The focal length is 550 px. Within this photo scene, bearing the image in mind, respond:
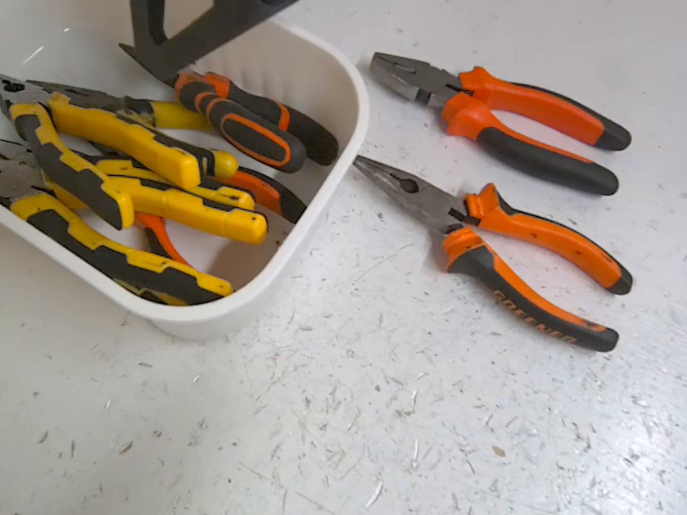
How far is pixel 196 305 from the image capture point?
24.7 cm

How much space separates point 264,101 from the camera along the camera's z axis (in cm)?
32.2

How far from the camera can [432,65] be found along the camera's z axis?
0.369 metres

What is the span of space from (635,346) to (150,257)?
25.0 centimetres

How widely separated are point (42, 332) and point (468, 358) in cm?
22.2

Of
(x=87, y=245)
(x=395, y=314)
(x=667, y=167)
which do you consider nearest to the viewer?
(x=87, y=245)

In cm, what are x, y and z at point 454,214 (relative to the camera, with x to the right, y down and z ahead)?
(6.0, -2.3, 30.8)

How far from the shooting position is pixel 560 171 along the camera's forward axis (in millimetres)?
326

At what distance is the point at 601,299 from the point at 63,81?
347 mm

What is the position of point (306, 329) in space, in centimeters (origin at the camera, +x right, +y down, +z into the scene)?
(-2.1, 3.5, 29.0)

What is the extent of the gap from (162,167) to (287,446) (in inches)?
5.65

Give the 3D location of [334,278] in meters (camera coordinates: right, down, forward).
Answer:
(-0.006, 0.011, 0.303)

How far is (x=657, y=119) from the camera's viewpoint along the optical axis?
0.364 meters

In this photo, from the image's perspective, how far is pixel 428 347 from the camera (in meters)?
0.291

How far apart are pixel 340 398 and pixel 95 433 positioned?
0.120 metres

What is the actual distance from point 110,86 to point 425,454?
279 millimetres

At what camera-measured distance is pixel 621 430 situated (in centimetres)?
28.3

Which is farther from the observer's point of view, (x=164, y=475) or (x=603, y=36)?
(x=603, y=36)

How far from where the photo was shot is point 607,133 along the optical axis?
0.338 meters

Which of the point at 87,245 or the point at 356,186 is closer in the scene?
the point at 87,245

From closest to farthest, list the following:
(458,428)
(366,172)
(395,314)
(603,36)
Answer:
(458,428) < (395,314) < (366,172) < (603,36)

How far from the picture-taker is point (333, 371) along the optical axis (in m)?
0.282

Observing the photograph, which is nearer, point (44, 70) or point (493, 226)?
point (493, 226)
